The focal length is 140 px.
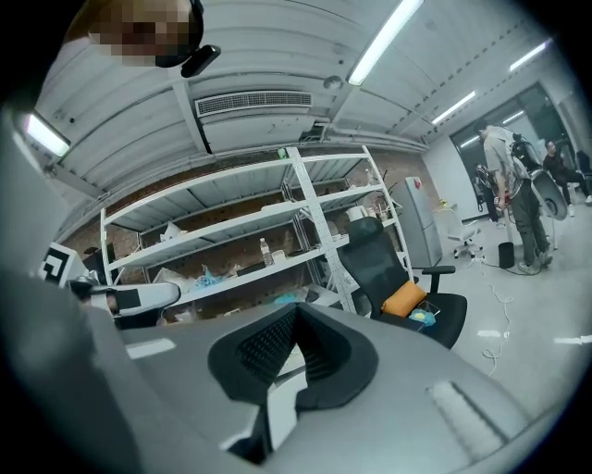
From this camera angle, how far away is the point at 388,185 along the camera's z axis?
7.696 feet

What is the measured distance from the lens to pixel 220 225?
921 millimetres

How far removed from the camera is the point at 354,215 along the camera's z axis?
1.381 meters

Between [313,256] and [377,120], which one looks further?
[377,120]

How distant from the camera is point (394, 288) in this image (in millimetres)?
824

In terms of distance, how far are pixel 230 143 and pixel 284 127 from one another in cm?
69.5

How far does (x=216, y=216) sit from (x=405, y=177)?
12.286 feet

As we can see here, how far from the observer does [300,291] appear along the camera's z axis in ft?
4.868

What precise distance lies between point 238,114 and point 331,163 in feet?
3.838

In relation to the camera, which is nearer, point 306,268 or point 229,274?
point 229,274

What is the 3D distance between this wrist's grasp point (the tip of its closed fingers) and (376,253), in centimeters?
97.5

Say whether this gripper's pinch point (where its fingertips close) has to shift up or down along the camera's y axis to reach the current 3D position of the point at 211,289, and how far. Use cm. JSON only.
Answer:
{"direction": "down", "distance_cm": 32.7}

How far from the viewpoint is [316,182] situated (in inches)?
73.43

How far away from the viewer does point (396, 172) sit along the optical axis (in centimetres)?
250.5

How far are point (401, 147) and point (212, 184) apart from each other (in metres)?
4.005

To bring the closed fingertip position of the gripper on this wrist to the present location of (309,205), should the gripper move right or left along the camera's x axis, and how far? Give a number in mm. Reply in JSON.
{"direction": "right", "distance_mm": 106}

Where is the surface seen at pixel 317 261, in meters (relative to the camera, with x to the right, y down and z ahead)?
(0.256, 0.338, 1.715)

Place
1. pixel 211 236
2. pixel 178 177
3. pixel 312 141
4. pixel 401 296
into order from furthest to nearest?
pixel 312 141, pixel 178 177, pixel 211 236, pixel 401 296

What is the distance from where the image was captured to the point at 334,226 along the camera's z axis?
1633 millimetres

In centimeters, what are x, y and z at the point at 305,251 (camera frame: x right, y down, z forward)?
(6.8, 13.6, 112.1)

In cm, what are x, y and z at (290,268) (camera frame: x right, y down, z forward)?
(-7.8, 41.7, 165.9)

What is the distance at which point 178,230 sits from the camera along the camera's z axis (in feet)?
3.658

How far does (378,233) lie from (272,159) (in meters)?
1.690

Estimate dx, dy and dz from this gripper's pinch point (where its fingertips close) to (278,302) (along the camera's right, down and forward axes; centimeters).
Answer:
(-14.1, 48.9, 93.8)

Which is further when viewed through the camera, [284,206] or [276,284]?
[276,284]

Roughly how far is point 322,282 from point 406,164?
11.519ft

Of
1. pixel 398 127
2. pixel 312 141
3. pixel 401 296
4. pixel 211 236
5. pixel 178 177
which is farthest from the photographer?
pixel 398 127
